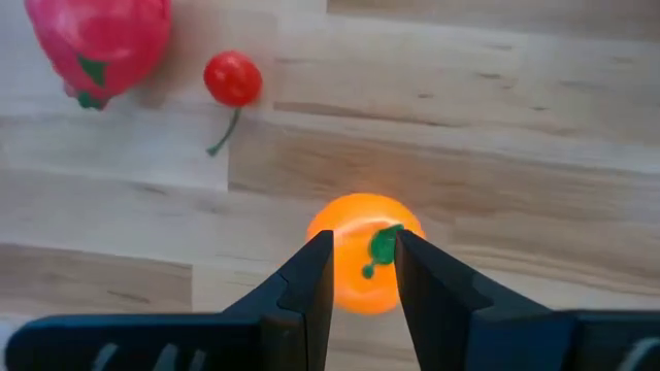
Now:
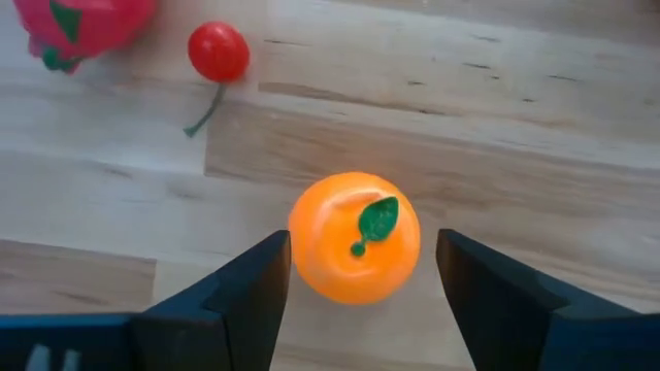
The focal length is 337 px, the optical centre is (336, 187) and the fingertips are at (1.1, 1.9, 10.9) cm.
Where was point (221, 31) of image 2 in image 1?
[233, 61]
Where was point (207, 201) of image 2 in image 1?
[232, 214]
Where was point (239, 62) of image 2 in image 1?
[252, 89]
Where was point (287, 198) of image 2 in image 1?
[305, 209]
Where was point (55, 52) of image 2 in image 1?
[87, 94]
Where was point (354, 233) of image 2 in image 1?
[365, 257]
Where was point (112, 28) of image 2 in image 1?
[134, 69]
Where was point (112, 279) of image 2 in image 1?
[156, 281]
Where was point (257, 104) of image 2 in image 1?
[272, 122]
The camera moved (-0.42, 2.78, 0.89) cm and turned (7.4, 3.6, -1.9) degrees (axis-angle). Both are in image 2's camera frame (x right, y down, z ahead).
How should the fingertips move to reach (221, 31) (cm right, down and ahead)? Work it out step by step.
Match in image 1: (233, 61)
Lens distortion: small
With the camera's turn undone = (233, 61) rotated by (-7.4, -3.6, 1.9) degrees = (217, 103)
Shift in y = 103 − 31 = 72 px
Pixels from centre = 103 − 187 = -84 px
Depth = (focal length × move down − pixels from centre × move ahead) / shift = (337 × 2.78 − (-84) × 0.89) / 72 = (936.86 − (-74.76)) / 72 = 1011.62 / 72 = 14.1 cm
Right of the camera = (x − centre x) × depth / focal length = (221 − 336) × 14.1 / 337 = -4.8 cm
Down from the camera = (y − centre y) × depth / focal length = (31 − 187) × 14.1 / 337 = -6.5 cm
From the fingertips = (right, down, depth) − fingertips = (-4.8, -6.5, 14.1) − (1.1, 1.9, 10.9) = (-5.9, -8.4, 3.2) cm
If I closed now, would that point be between the fingertips? no
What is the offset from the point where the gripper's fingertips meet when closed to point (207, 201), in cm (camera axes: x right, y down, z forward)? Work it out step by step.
Match in image 1: (232, 214)
Lens distortion: small
With the camera's turn undone = (232, 214) rotated by (-7.4, -3.6, 1.9) degrees = (204, 256)
Shift in y = 256 − 201 = 55 px
Pixels from centre = 256 − 187 = 69 px
Depth = (focal length × move down − pixels from centre × move ahead) / shift = (337 × 2.78 − 69 × 0.89) / 55 = (936.86 − 61.41) / 55 = 875.45 / 55 = 15.9 cm
Right of the camera = (x − centre x) × depth / focal length = (207 − 336) × 15.9 / 337 = -6.1 cm
Down from the camera = (y − centre y) × depth / focal length = (201 − 187) × 15.9 / 337 = 0.7 cm
From the fingertips = (right, down, depth) − fingertips = (-6.1, 0.7, 15.9) − (1.1, 1.9, 10.9) = (-7.2, -1.2, 5.0) cm
If I closed now, would that point be between the fingertips? no
